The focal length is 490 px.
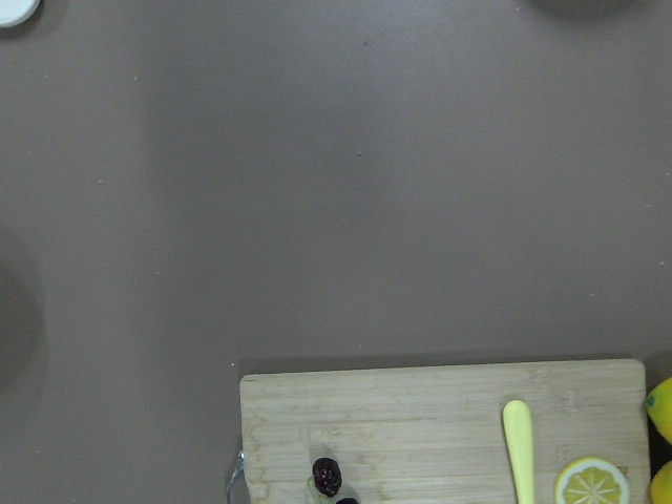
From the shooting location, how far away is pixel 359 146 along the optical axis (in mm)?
417

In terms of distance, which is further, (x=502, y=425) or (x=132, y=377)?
(x=132, y=377)

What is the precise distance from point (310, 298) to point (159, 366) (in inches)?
5.67

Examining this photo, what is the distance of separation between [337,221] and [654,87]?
0.958ft

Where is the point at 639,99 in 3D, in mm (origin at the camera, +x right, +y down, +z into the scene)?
(257, -128, 411)

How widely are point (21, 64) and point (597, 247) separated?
0.524 metres

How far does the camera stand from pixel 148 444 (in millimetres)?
420

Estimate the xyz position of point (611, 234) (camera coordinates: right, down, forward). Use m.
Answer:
(0.232, -0.013, 0.411)

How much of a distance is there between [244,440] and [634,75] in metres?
0.451

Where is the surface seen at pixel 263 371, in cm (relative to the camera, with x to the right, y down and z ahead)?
(-6.4, 10.4, 41.8)

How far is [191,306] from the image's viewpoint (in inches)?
16.55

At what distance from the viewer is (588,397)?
15.40 inches

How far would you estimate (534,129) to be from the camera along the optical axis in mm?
413

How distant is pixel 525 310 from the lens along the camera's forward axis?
1.352 ft

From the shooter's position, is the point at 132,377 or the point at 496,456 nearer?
the point at 496,456

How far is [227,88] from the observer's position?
0.420 meters

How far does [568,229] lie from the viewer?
412 millimetres

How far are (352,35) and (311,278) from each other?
21.3 centimetres

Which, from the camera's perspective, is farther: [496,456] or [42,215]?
[42,215]

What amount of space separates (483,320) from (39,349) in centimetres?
38.6

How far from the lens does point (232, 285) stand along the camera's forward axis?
1.376ft
